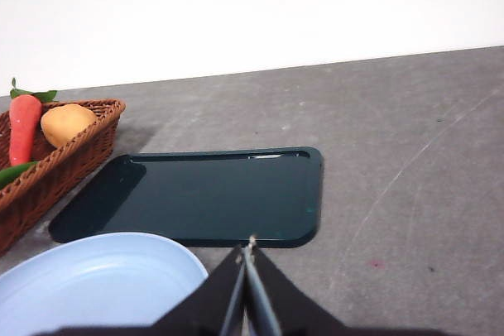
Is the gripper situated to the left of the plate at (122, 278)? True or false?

false

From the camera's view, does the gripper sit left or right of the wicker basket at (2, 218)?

right

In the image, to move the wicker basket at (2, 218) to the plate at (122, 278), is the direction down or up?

down

